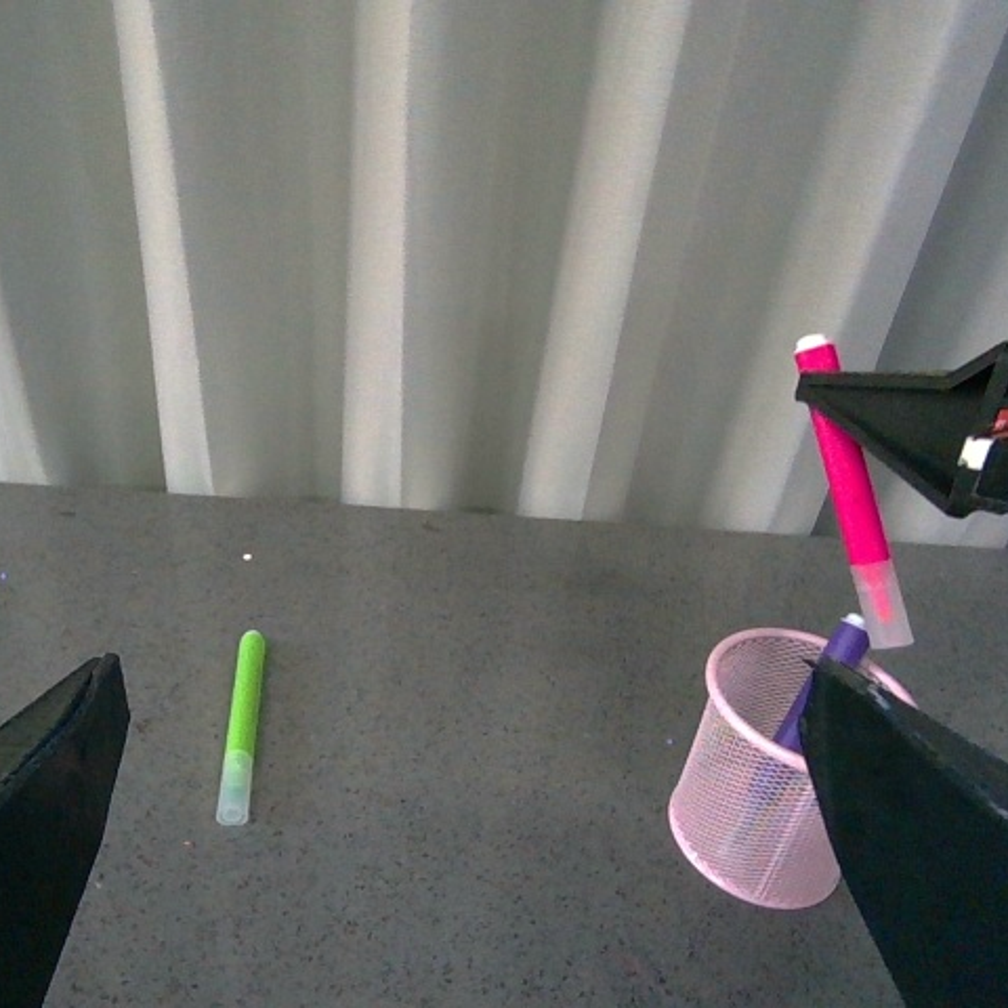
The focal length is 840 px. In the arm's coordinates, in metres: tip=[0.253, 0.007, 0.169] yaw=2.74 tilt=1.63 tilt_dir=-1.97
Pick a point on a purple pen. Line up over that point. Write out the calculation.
Purple pen: at (849, 641)
Where the gripper would land: below the picture
Gap right in the picture ≈ 0.208 m
Gap up in the picture ≈ 0.229 m
Picture right, in the arm's axes = (cos(yaw), sin(yaw)) = (cos(2.74), sin(2.74)) = (-0.920, 0.391)
Picture up, in the arm's axes = (-sin(yaw), cos(yaw)) = (-0.391, -0.920)
Move = gap right * picture right + gap up * picture up = 0.208 * (-0.920, 0.391) + 0.229 * (-0.391, -0.920) = (-0.281, -0.129) m
New position = tip + move = (0.253, 0.007) + (-0.281, -0.129) = (-0.028, -0.122) m
Distance to move = sqrt((-0.281)^2 + (-0.129)^2) = 0.309 m
Lined up before the move (within 0.02 m)? 0.309 >= 0.02, so no
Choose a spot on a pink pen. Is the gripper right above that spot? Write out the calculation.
Pink pen: at (815, 355)
Where the gripper would land: below the picture
Gap right in the picture ≈ 0.158 m
Gap up in the picture ≈ 0.231 m
Picture right, in the arm's axes = (cos(yaw), sin(yaw)) = (cos(2.74), sin(2.74)) = (-0.920, 0.391)
Picture up, in the arm's axes = (-sin(yaw), cos(yaw)) = (-0.391, -0.920)
Move = gap right * picture right + gap up * picture up = 0.158 * (-0.920, 0.391) + 0.231 * (-0.391, -0.920) = (-0.236, -0.151) m
New position = tip + move = (0.253, 0.007) + (-0.236, -0.151) = (0.017, -0.144) m
Distance to move = sqrt((-0.236)^2 + (-0.151)^2) = 0.280 m
Lined up (within 0.02 m)? 0.280 >= 0.02, so no
